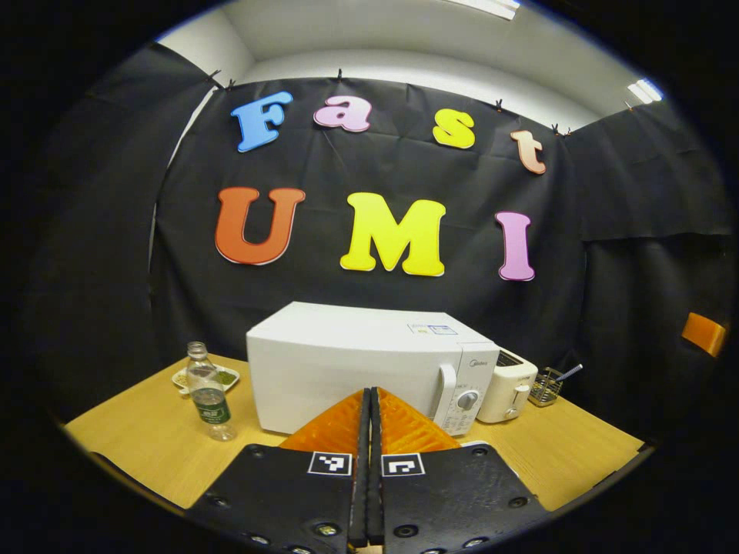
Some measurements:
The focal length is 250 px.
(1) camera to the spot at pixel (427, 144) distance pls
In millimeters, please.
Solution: 750 millimeters.
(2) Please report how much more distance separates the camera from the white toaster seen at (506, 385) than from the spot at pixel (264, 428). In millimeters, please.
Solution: 56 millimeters.
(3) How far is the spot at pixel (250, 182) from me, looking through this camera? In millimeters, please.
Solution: 675 millimeters.
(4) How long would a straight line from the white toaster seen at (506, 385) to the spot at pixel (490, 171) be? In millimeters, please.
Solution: 818 millimeters.
